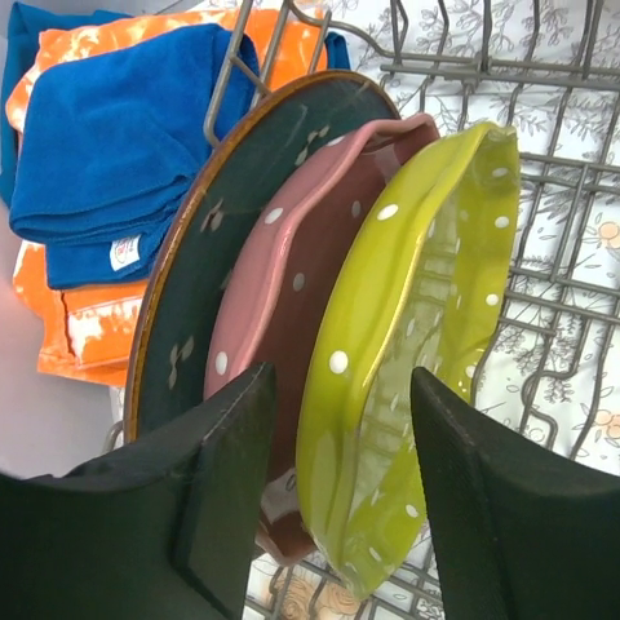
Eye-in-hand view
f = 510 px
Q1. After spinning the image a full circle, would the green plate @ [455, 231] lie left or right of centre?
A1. Right.

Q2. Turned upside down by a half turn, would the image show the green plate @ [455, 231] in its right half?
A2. No.

